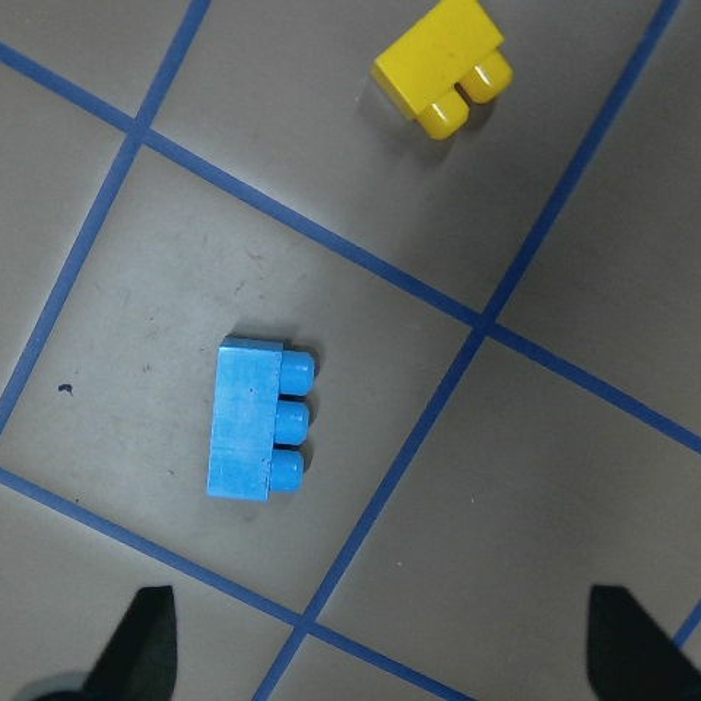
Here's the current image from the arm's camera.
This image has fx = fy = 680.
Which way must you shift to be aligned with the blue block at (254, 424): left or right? I'd say left.
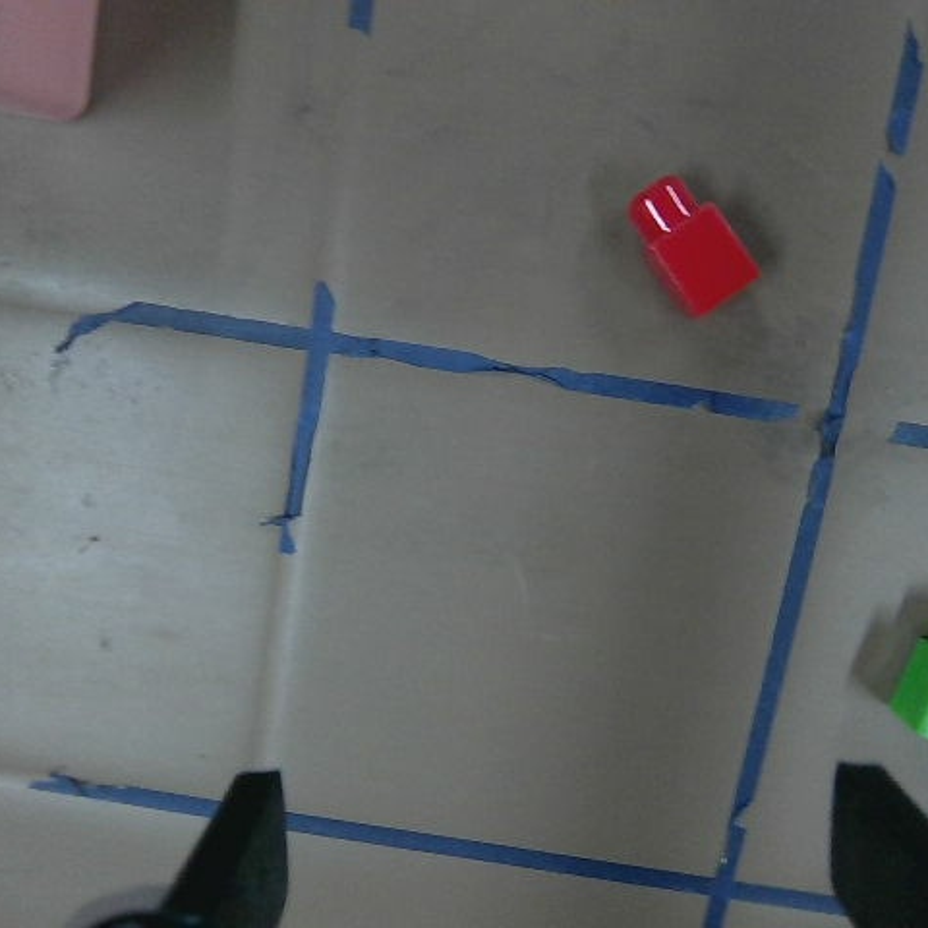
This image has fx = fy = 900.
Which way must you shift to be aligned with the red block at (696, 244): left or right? I'd say right.
